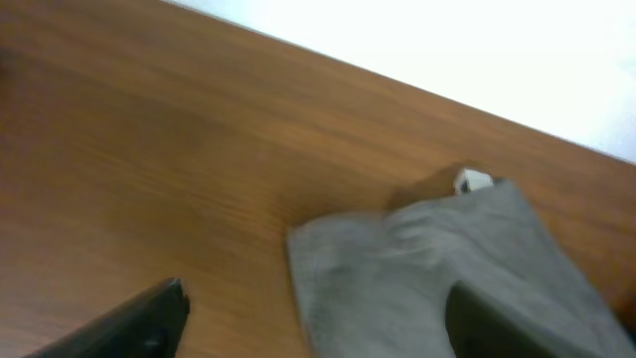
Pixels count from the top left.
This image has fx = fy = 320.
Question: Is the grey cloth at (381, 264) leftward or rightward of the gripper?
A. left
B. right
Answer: B

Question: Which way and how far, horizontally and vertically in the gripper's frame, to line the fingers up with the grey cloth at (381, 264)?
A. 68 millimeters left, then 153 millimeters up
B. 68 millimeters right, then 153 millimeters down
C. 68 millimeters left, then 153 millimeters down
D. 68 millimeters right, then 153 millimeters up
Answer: B

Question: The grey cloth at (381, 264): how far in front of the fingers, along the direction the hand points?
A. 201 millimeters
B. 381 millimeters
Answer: A

